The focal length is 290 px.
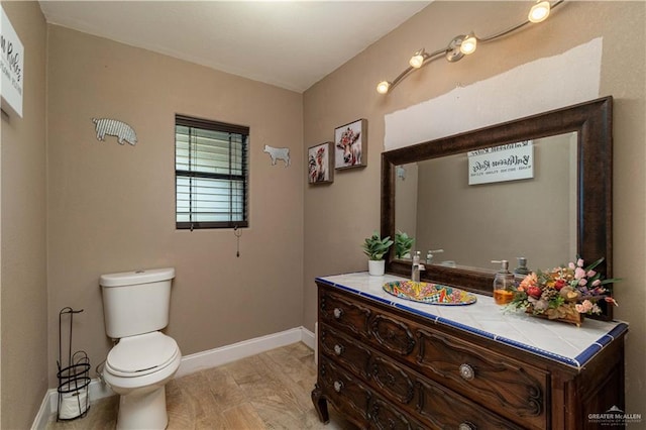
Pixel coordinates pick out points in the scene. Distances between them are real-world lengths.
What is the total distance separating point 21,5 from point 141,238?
1.41m

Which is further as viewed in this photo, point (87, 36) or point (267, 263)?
point (267, 263)

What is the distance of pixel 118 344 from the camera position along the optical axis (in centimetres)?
184

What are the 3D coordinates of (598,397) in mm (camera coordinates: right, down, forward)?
(881, 584, 941)

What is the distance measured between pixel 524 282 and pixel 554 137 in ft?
2.08

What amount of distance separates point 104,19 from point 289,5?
3.93 ft

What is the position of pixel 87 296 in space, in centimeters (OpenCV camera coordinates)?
(-160, 55, 199)

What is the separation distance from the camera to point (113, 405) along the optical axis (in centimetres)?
196

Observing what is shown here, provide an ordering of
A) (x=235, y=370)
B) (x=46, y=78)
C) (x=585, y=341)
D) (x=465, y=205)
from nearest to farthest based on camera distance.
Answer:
(x=585, y=341), (x=465, y=205), (x=46, y=78), (x=235, y=370)

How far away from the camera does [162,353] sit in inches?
67.7

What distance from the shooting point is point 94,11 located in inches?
70.8

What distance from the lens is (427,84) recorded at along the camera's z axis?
1.76m

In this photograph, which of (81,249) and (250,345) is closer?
(81,249)

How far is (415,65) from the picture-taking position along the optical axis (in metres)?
1.72

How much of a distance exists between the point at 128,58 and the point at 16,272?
5.20 feet

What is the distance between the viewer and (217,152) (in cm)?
254

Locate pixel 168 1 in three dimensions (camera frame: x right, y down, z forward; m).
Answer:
(-0.91, -1.25, 1.72)

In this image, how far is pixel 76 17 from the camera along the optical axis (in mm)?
1846

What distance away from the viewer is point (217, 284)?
249cm

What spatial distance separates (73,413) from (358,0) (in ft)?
9.97

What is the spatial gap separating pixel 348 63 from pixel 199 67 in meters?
1.21

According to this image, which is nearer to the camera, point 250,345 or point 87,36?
point 87,36

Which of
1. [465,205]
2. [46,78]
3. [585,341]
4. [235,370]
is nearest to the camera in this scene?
[585,341]
